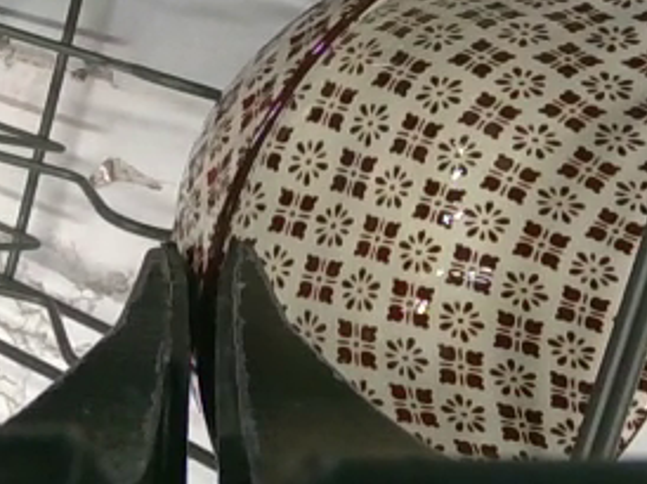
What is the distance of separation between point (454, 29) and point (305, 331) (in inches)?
2.61

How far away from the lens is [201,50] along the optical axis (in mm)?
276

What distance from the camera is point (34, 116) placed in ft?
1.00

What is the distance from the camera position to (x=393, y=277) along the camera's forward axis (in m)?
0.20

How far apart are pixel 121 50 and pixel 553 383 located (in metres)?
0.17

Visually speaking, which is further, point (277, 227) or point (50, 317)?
point (50, 317)

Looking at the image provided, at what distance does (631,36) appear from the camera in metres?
0.18

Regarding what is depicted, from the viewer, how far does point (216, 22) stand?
274 millimetres

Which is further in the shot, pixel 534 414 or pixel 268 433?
pixel 534 414

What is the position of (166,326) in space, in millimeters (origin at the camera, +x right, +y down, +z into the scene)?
(-18, 10, 107)

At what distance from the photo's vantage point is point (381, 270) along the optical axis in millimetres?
196

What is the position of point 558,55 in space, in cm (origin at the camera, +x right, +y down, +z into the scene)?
(4.6, -3.7, 18.5)

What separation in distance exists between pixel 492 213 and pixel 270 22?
0.332ft

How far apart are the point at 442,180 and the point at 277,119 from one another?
71 millimetres

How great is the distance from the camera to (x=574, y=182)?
0.20m

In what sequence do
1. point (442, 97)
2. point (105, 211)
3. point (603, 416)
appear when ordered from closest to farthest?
point (603, 416) → point (442, 97) → point (105, 211)

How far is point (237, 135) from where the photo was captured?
0.14m

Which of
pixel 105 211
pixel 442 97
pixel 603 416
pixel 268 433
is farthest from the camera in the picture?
pixel 105 211

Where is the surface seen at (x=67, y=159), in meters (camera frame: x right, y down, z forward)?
(-0.085, -0.027, 0.299)

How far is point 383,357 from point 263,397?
0.11m

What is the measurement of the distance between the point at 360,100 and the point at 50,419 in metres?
0.12

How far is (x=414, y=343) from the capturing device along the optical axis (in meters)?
0.20

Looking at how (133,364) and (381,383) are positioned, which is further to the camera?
(381,383)
